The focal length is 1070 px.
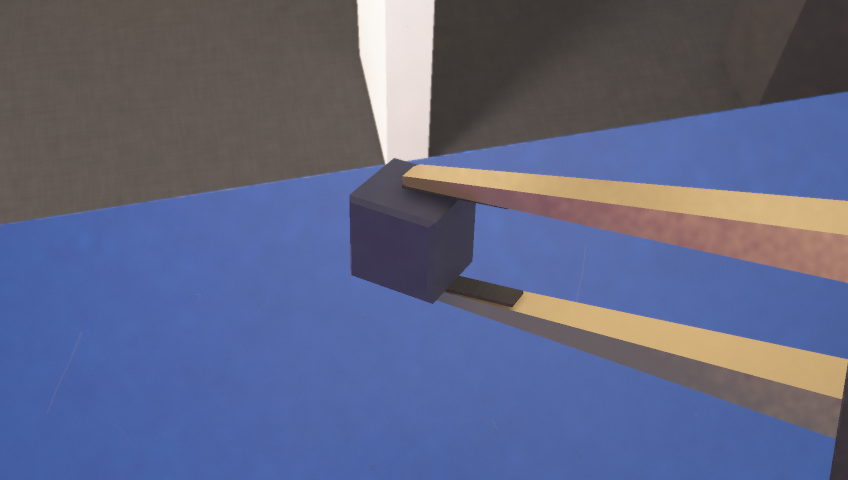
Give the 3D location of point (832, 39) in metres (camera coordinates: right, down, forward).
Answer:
(0.559, -0.274, 1.459)

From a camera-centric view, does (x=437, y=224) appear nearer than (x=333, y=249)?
Yes

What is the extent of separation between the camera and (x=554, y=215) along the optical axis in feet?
0.829

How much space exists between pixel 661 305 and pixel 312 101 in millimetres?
1244

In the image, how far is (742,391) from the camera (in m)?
0.248

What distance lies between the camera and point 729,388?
0.250 m

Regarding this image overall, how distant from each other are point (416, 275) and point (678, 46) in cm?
148.5

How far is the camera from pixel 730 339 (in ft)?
0.842

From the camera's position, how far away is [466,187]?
26.3 cm

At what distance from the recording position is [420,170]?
0.897 feet

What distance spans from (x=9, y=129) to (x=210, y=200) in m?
1.257

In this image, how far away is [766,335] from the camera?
39.5 cm

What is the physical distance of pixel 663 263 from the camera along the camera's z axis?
0.411 m

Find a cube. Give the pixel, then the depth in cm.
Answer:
(408, 235), 26.8 cm

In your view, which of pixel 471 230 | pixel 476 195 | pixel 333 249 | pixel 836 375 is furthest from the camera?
pixel 333 249

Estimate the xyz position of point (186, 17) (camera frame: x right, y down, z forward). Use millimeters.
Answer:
(-374, -351, 1679)

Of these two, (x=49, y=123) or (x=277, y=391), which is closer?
(x=277, y=391)

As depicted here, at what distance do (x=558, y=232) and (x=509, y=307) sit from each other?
14.6 centimetres
